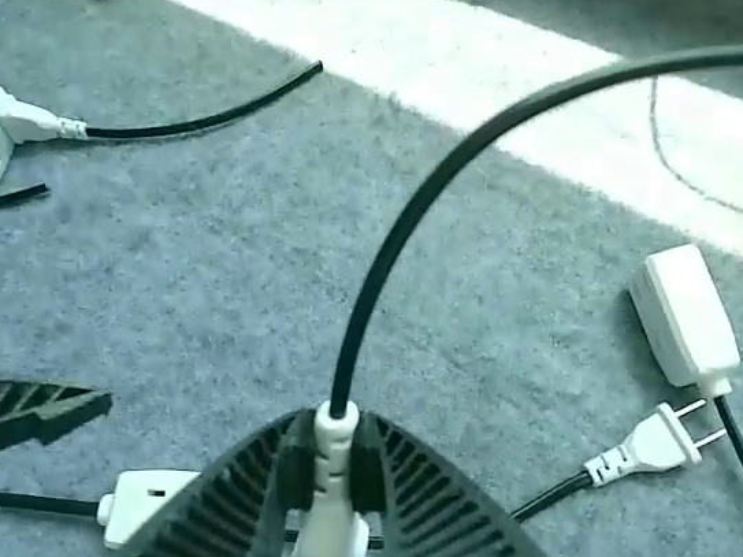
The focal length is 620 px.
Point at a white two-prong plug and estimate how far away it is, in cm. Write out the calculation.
Pixel: (658, 446)
Endpoints: (647, 417), (660, 471)
Size in pixels = √((660 − 647)² + (471 − 417)²) = 56 px
Actual size ≈ 2.0 cm
Depth = focal length × actual size ÷ size in pixels = 620 × 2.0 ÷ 56 = 22.1 cm
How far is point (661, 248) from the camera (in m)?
0.269
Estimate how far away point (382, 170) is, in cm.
29.5
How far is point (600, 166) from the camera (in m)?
0.288
